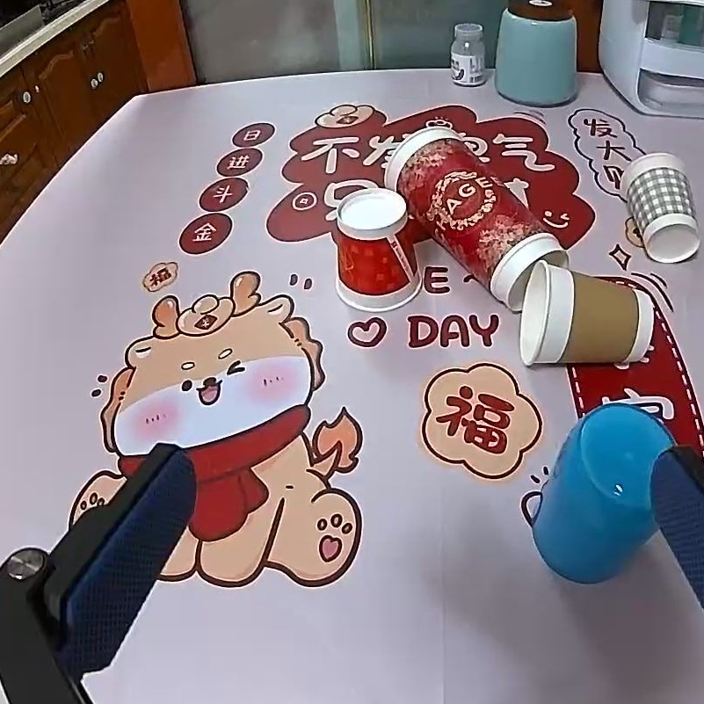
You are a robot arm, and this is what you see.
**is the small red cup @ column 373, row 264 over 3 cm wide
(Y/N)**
Y

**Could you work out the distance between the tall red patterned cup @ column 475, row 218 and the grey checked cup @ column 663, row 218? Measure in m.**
0.171 m

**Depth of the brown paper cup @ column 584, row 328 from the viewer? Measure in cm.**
35.1 cm

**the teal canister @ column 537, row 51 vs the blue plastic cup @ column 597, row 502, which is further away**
The teal canister

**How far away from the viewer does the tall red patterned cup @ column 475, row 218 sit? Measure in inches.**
16.3 in

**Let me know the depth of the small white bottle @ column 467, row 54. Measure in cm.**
70.8 cm

